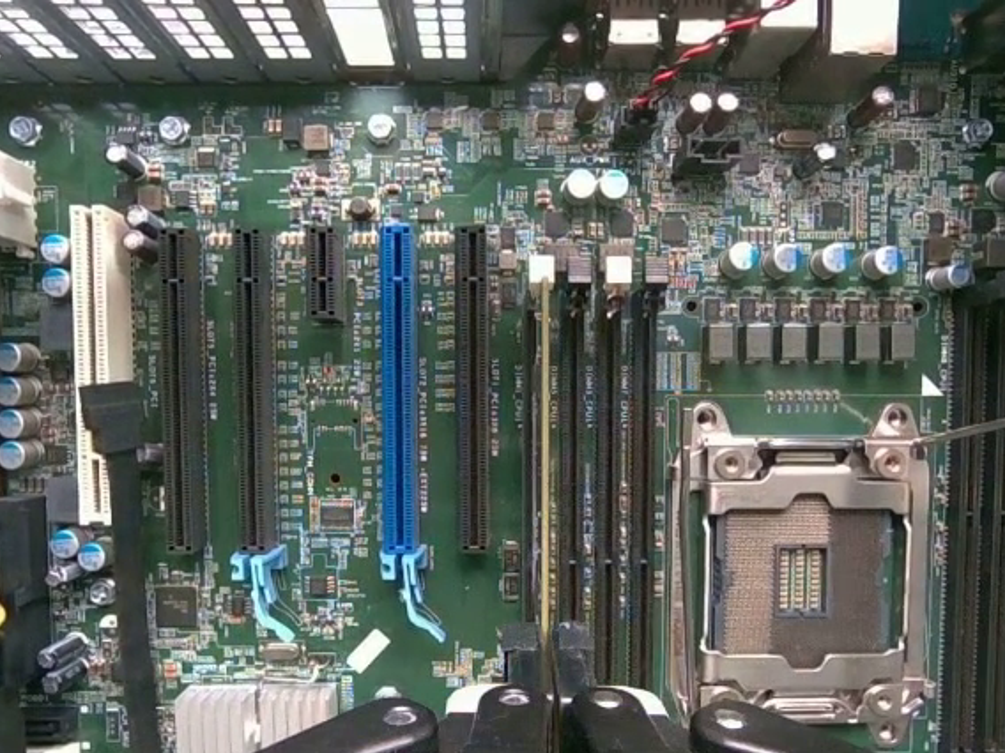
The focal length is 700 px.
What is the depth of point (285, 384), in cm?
20.0
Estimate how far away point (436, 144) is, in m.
0.197
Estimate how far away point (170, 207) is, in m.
0.197
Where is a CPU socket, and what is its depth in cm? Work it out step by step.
Location: (807, 600)
Edge pixels: (680, 575), (928, 575)
Size in the image = 928 − 680 = 248 px
Real size ≈ 7.4 cm
Distance from the camera = focal length × real size / size in the image = 700 × 7.4 / 248 = 20.9 cm
